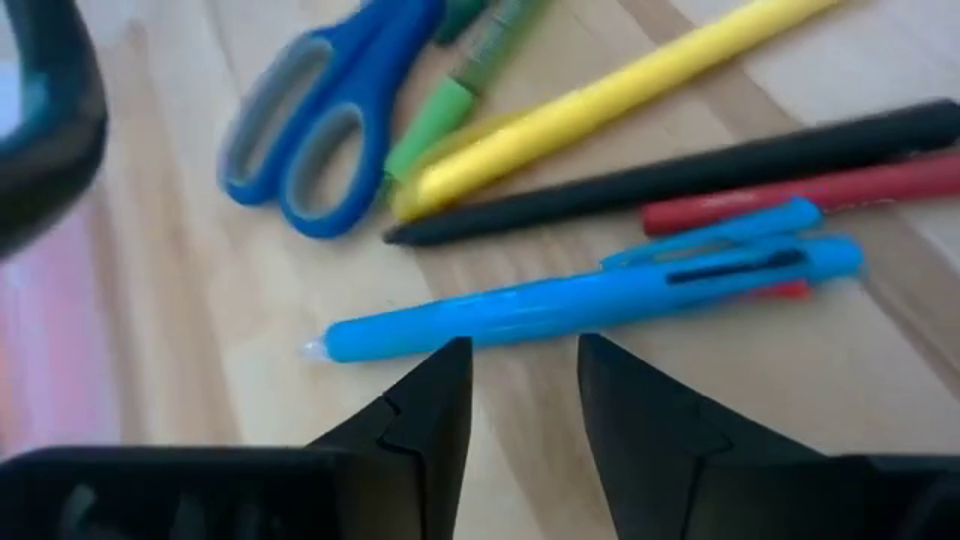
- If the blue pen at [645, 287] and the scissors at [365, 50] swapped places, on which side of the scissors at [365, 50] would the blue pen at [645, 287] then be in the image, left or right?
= left
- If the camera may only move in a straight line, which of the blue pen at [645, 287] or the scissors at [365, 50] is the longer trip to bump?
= the scissors
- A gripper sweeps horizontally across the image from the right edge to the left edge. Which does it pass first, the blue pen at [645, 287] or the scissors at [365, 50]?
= the blue pen
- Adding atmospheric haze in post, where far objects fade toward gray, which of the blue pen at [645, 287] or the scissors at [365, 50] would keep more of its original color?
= the blue pen
